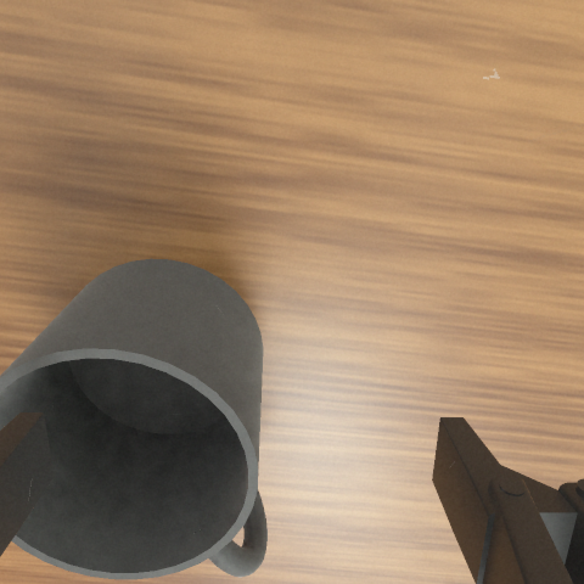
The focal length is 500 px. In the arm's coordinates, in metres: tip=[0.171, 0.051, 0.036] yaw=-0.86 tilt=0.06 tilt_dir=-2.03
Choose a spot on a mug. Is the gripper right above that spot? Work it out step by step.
Mug: at (141, 425)
Spot straight below the gripper: (255, 301)
Gap right in the image ≈ -0.054 m
Gap up in the image ≈ -0.061 m
Image right, in the arm's axes = (cos(yaw), sin(yaw)) = (cos(-0.86), sin(-0.86)) = (0.652, -0.758)
Image up, in the arm's axes = (-sin(yaw), cos(yaw)) = (0.758, 0.652)
Move = gap right × image right + gap up × image up = -0.054 × (0.652, -0.758) + (-0.061) × (0.758, 0.652) = (-0.081, 0.001) m
New position = tip + move = (0.171, 0.051) + (-0.081, 0.001) = (0.090, 0.052) m
Distance to move = √((-0.081)² + 0.001²) = 0.081 m
Lined up (within 0.02 m)? 0.081 ≥ 0.02, so no
